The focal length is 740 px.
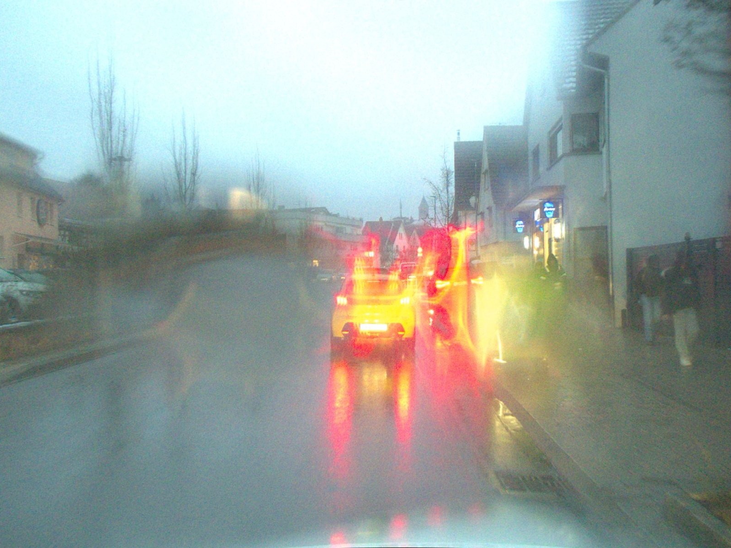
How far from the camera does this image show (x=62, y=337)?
520 inches

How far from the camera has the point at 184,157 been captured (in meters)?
24.7

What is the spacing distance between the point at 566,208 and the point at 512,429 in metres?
13.9

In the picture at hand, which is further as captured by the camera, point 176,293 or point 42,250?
point 42,250

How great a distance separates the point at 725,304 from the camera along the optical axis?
12886 mm

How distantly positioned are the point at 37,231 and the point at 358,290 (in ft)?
135

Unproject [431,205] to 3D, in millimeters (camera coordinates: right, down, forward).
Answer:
(2756, -2725, 30704)

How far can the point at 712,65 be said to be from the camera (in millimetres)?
4367

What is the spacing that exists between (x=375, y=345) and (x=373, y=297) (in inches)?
34.3

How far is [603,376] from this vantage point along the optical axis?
10.00 meters

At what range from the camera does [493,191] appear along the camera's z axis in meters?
43.4

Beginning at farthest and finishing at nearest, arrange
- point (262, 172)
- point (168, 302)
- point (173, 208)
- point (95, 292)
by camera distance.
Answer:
point (262, 172)
point (173, 208)
point (168, 302)
point (95, 292)

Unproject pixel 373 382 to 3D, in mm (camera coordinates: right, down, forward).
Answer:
(149, 1972, 14076)

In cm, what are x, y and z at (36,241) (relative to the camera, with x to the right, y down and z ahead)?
(-2013, -189, 4612)

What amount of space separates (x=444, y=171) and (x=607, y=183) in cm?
1027

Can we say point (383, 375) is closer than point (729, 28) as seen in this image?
No

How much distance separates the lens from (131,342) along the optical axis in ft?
48.2

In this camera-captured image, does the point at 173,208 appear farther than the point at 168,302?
Yes

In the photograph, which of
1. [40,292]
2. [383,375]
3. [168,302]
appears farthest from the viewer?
[168,302]

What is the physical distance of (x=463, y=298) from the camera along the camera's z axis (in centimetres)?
2533

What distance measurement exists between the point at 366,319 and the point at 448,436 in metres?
7.19

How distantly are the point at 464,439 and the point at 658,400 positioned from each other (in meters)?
2.77

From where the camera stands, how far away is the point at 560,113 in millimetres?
23783
